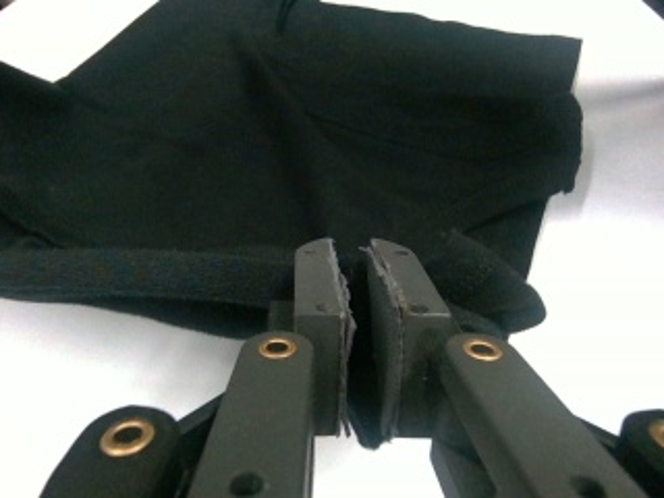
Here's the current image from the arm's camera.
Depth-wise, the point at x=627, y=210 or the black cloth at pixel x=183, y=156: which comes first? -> the point at x=627, y=210
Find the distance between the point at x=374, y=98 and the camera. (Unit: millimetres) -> roughly 282 millimetres
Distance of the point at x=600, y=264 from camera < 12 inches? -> yes
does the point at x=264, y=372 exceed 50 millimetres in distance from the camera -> yes
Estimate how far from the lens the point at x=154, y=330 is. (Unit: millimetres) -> roughly 203 millimetres
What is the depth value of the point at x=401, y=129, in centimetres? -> roughly 26.4 centimetres
